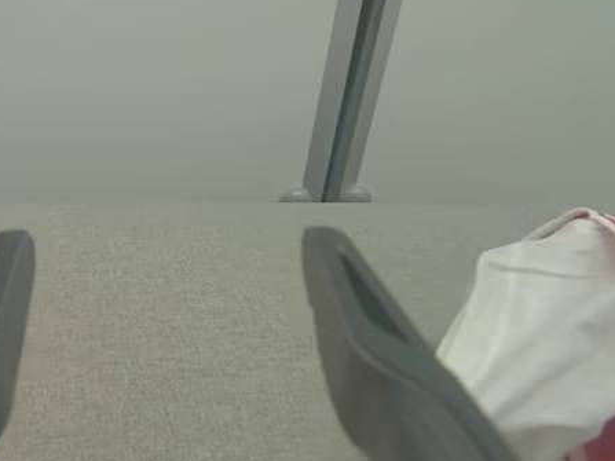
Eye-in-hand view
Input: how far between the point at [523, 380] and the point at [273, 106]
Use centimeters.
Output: Estimated: 50.5 cm.
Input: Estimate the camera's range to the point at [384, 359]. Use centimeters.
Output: Its depth is about 8.2 cm.
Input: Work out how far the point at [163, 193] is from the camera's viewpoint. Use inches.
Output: About 27.7 in.
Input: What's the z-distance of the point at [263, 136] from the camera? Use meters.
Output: Around 0.725 m.
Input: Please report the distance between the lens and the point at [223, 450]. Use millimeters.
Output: Roughly 252 mm.
